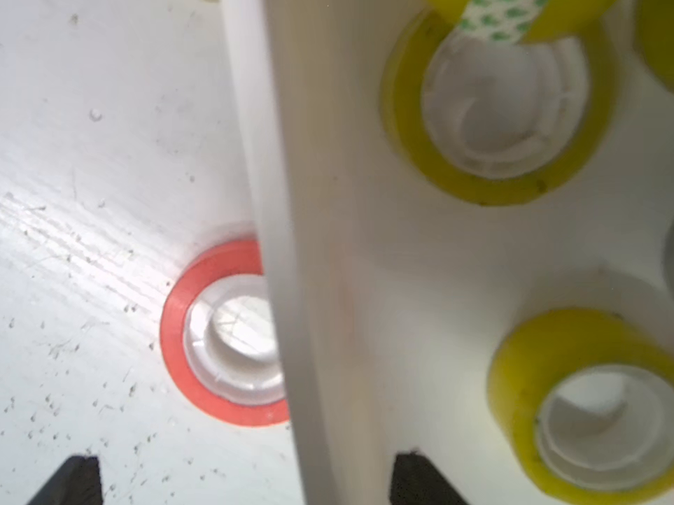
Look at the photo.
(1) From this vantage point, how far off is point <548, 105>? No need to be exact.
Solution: 122 mm
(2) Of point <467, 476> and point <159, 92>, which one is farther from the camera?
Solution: Point <467, 476>
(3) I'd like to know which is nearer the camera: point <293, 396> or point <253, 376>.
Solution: Point <293, 396>
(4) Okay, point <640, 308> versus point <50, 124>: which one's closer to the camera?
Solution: Point <50, 124>
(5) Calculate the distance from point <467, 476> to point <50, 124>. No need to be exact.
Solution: 166 mm
